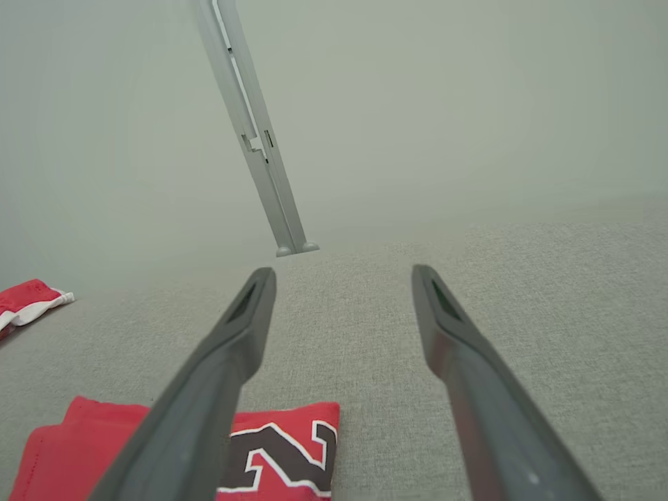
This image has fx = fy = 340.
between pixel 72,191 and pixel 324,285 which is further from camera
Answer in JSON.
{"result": "pixel 72,191"}
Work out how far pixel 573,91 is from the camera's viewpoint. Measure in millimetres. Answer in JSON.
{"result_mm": 601}
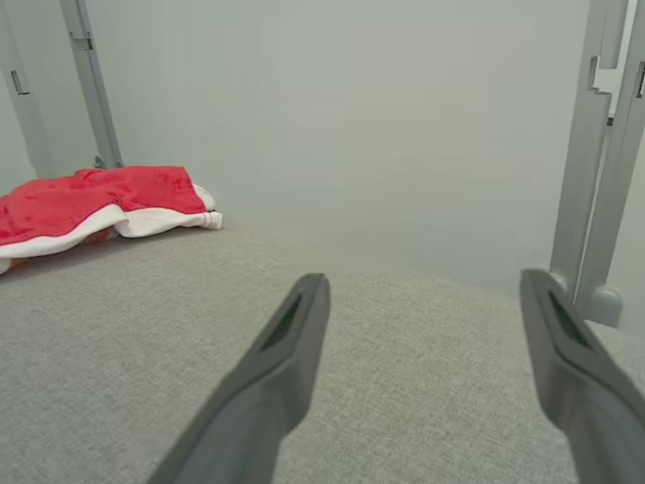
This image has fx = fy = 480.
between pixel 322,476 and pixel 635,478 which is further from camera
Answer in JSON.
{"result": "pixel 322,476"}
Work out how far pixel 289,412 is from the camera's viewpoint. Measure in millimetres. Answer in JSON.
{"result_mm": 88}
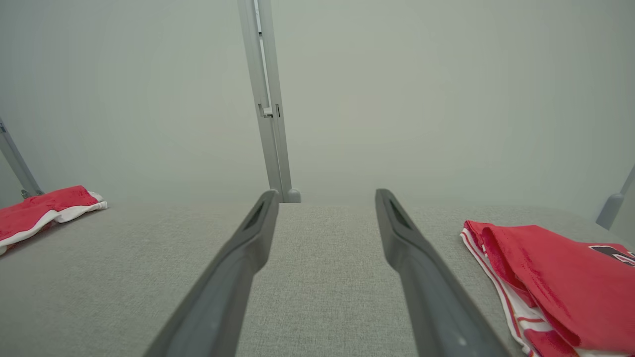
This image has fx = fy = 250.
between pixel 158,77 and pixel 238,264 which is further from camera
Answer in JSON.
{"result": "pixel 158,77"}
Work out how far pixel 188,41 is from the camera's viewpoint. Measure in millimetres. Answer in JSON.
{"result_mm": 623}
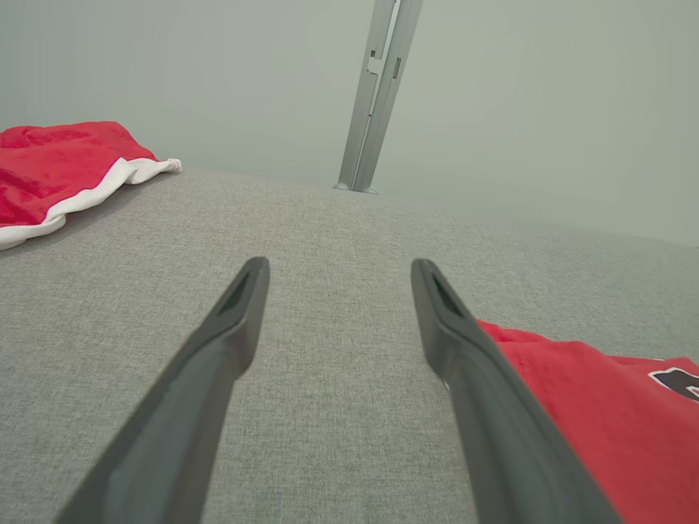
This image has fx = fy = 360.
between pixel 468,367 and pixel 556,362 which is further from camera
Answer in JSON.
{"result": "pixel 556,362"}
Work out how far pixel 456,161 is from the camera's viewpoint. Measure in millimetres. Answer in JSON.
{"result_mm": 757}
